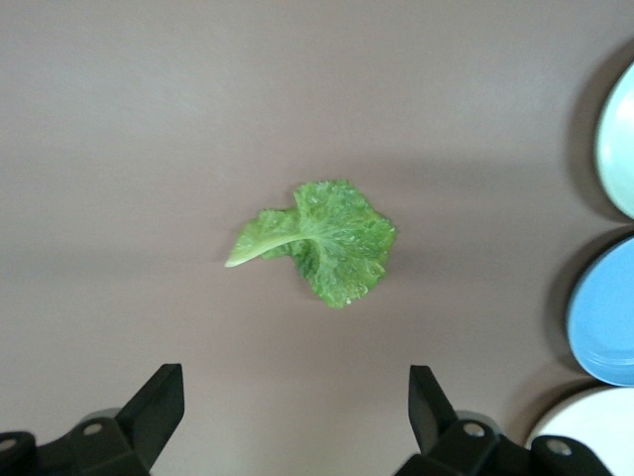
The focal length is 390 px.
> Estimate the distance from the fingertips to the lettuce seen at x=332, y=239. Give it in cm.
23.8 cm
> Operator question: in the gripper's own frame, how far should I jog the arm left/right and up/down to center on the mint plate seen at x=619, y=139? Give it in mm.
right by 312 mm, then up by 146 mm
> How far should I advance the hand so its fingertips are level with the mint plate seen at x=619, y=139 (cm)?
23.5 cm
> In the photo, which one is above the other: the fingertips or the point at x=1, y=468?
the fingertips
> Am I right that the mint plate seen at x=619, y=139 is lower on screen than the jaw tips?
no
